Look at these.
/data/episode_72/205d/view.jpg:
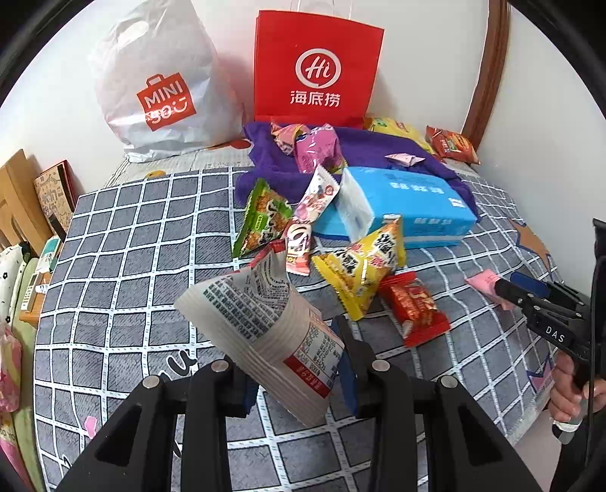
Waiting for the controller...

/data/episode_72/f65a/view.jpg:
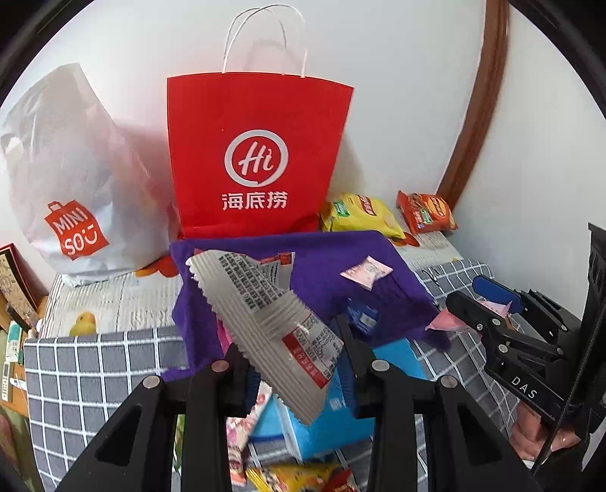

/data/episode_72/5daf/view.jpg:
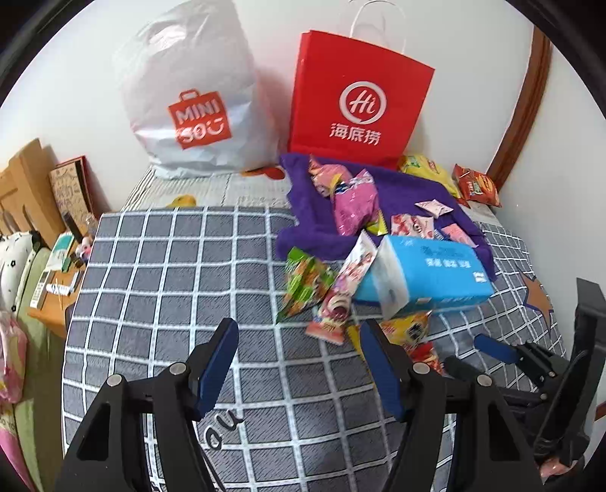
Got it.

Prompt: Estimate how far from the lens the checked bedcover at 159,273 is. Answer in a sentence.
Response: That's 237mm.

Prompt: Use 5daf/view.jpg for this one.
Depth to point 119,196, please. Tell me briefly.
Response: 515mm, roughly.

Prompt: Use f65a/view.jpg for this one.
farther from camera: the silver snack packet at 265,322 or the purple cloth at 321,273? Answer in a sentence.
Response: The purple cloth is further.

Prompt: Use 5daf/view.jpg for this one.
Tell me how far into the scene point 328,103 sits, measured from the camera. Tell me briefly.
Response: Close to 324mm.

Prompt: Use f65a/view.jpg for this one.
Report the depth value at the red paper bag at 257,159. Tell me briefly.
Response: Estimated at 281mm.

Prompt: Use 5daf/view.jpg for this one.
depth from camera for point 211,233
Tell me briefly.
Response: About 281mm from the camera.

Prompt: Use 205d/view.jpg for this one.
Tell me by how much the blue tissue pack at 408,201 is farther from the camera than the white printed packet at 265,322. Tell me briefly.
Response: Close to 133mm.

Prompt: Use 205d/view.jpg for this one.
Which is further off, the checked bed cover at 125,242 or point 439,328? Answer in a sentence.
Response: That's the checked bed cover at 125,242.

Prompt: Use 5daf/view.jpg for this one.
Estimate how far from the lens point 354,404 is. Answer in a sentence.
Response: I'd estimate 180mm.

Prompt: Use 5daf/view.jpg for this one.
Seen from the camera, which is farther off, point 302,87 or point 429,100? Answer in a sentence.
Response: Point 429,100 is the farther one.

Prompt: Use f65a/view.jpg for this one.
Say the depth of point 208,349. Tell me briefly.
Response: Close to 228mm.

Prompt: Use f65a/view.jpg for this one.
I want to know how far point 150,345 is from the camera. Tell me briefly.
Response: Maybe 227mm.

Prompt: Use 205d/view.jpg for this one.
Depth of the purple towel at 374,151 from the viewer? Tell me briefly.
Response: Somewhere near 404mm.

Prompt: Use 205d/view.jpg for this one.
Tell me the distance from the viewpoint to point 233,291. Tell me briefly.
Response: About 72mm from the camera.

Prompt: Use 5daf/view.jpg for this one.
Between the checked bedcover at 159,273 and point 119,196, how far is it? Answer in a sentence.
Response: I'd say 505mm.

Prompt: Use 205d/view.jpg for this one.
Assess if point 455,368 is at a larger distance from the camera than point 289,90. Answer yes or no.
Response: No.

